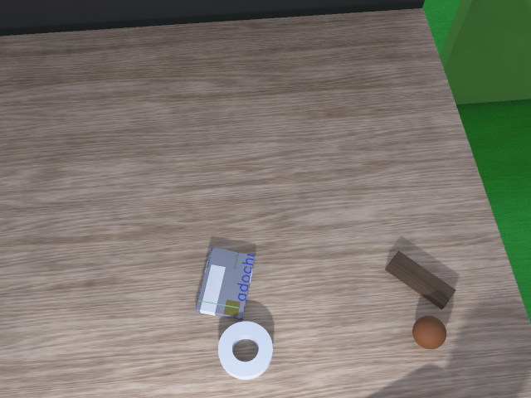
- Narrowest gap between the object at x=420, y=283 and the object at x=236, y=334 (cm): 18.0
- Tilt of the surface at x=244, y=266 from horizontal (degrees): 0
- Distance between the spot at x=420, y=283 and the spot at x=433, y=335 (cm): 7.8
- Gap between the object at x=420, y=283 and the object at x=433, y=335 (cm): 2.4
